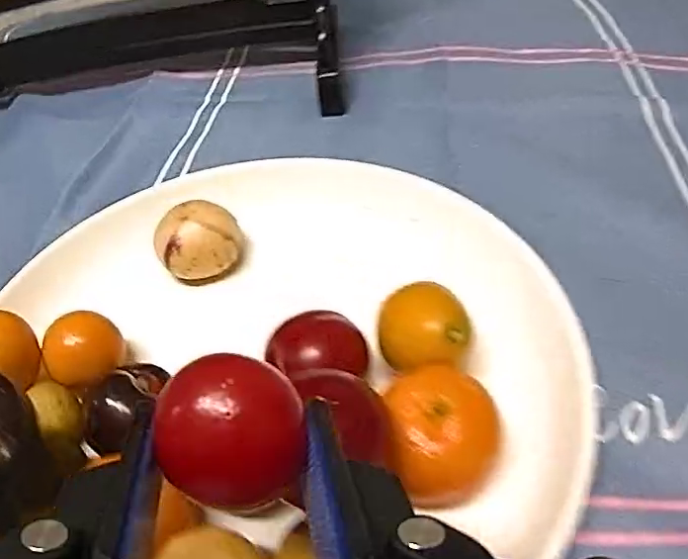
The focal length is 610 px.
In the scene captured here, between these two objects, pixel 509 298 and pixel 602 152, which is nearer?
pixel 509 298

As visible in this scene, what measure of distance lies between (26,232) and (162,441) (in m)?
0.278

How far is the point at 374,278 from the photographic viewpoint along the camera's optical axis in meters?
0.274

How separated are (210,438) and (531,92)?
0.343 m

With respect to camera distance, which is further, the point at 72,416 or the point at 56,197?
the point at 56,197

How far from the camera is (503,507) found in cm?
19.1

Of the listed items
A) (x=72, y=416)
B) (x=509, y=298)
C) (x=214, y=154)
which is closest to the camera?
(x=72, y=416)

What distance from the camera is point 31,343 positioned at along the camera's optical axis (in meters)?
0.220

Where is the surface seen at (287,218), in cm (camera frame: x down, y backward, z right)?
(-3.0, -29.4, -2.7)

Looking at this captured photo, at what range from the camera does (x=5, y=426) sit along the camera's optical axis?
152 mm

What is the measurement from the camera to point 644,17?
0.435 metres

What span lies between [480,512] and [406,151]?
0.719 feet

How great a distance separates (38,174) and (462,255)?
281mm

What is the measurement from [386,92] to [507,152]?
107 mm

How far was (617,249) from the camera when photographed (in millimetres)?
276

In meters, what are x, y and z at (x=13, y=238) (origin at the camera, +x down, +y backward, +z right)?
(-0.024, -0.324, -0.196)

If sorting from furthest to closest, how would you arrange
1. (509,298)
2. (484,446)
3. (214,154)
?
1. (214,154)
2. (509,298)
3. (484,446)

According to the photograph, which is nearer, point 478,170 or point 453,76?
point 478,170

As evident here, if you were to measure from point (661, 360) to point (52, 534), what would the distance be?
0.236 metres

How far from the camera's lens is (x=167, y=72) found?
1.516ft

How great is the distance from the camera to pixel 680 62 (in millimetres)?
382

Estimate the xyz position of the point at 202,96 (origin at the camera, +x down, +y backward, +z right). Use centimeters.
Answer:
(-13.9, -43.6, -10.4)

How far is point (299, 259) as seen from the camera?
28.6 cm
